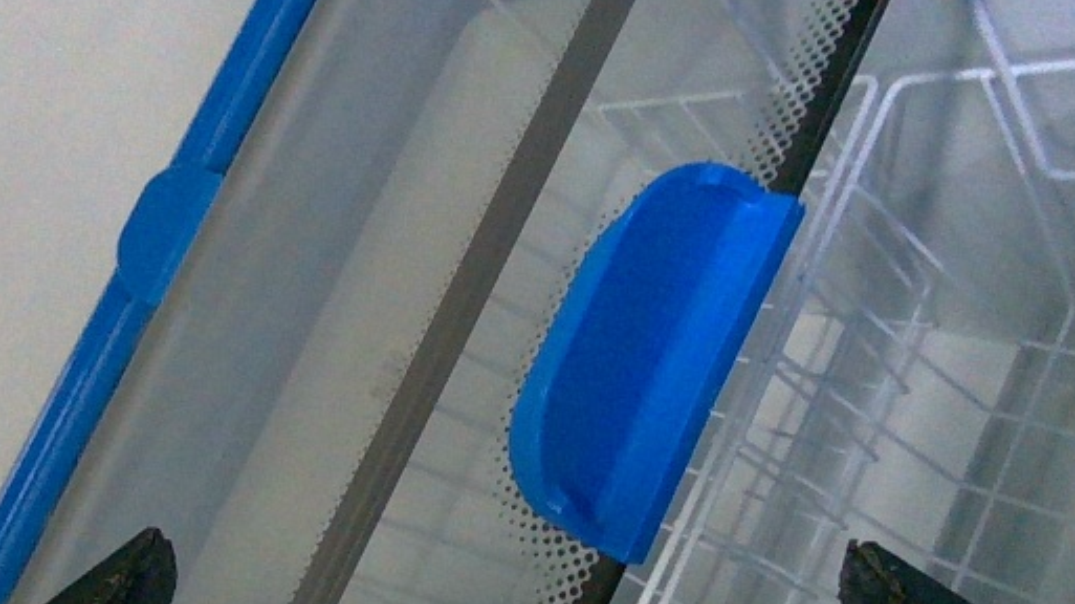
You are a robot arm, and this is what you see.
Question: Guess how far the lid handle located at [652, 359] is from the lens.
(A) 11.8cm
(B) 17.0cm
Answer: (B) 17.0cm

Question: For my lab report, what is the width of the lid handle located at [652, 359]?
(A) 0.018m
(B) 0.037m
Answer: (B) 0.037m

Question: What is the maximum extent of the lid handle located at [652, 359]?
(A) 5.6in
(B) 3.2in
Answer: (B) 3.2in

